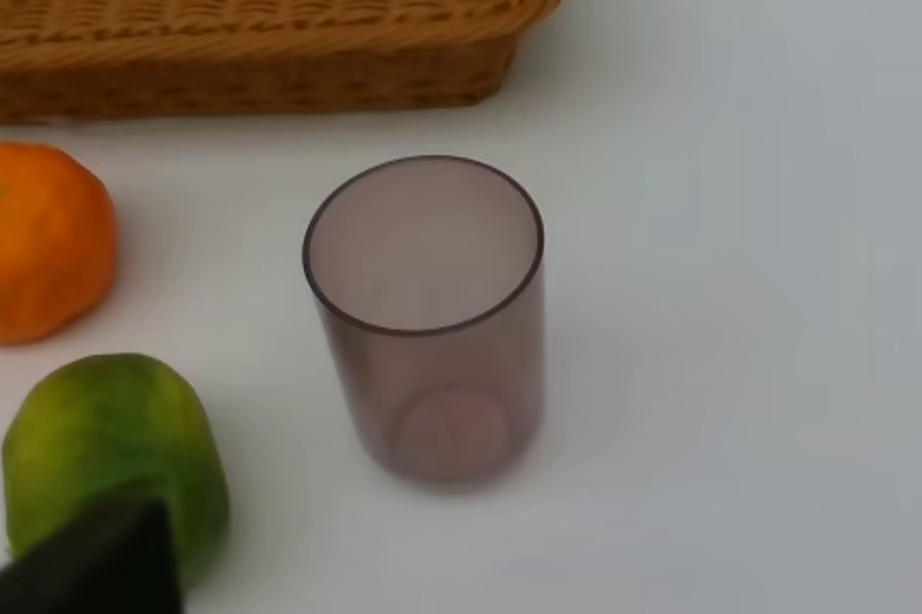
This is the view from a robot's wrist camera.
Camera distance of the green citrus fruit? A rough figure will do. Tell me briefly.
37 centimeters from the camera.
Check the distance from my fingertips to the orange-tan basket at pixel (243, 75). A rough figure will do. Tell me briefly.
Estimated at 43 centimeters.
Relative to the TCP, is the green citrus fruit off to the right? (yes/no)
no
